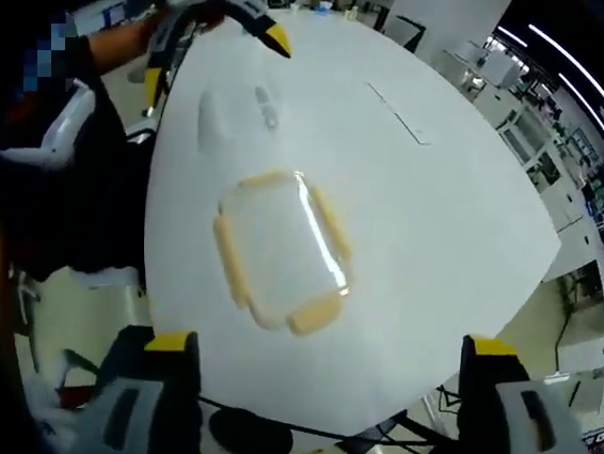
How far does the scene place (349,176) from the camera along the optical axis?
0.37 meters

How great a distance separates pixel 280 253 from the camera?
0.968ft

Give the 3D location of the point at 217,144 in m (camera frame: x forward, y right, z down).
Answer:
(0.374, -0.158, -0.151)

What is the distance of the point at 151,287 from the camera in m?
0.25

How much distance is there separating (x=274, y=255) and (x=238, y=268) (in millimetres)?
51

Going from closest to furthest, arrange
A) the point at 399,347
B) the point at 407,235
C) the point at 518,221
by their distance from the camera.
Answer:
the point at 399,347, the point at 407,235, the point at 518,221

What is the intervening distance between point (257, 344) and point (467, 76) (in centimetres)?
359.7

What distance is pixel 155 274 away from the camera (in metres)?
0.26

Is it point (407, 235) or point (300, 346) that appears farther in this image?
point (407, 235)

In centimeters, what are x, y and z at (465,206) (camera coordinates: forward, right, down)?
(38.5, 34.5, -4.9)

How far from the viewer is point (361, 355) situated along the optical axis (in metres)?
0.24

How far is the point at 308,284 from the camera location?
0.28 metres

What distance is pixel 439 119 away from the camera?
1.774ft

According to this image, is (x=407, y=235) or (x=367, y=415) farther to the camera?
(x=407, y=235)

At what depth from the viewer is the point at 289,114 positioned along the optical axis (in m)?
0.43

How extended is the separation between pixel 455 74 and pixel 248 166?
10.982 feet

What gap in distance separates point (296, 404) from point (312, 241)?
217 mm

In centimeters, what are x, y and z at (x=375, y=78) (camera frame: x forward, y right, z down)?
(59.8, 22.4, -49.7)

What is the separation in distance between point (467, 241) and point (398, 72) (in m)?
0.74

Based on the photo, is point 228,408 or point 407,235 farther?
point 407,235

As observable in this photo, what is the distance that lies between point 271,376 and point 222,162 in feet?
1.08

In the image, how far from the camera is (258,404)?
206 millimetres

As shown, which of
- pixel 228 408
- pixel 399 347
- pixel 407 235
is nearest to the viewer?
pixel 228 408
